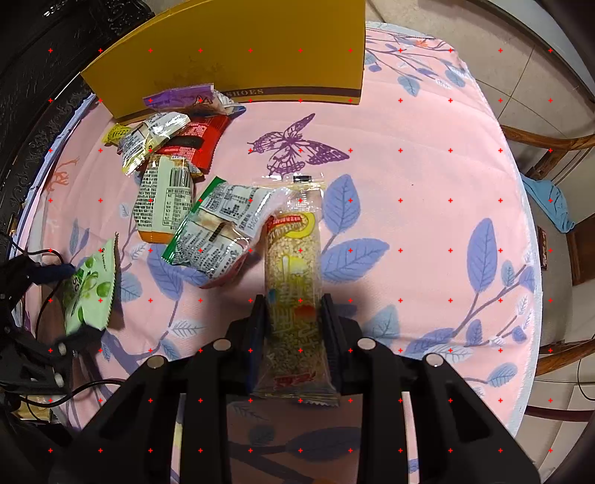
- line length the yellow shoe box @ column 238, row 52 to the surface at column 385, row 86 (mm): 154
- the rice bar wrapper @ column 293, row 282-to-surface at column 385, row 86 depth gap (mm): 77
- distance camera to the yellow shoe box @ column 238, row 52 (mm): 137
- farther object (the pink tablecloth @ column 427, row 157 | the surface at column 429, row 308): pink tablecloth @ column 427, row 157
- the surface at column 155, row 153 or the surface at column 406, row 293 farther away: surface at column 155, row 153
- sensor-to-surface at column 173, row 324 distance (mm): 132
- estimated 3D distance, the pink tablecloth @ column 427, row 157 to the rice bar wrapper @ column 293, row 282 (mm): 147
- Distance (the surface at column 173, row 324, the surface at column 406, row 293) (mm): 151
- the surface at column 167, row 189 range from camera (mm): 147
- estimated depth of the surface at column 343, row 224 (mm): 144
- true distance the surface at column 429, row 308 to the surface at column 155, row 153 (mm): 227
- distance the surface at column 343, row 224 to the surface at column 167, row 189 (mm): 127
